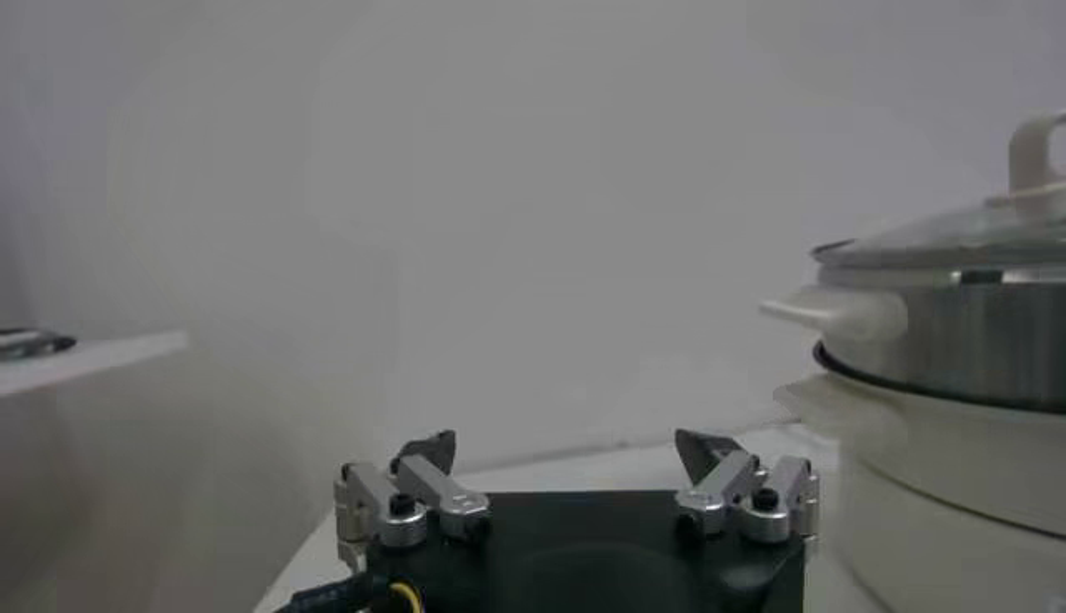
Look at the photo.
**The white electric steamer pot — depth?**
The camera is 26.5 centimeters from the white electric steamer pot.

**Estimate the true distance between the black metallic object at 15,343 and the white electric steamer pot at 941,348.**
About 66.4 centimeters, straight-line.

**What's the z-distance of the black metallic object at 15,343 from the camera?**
Maybe 45.5 centimeters.

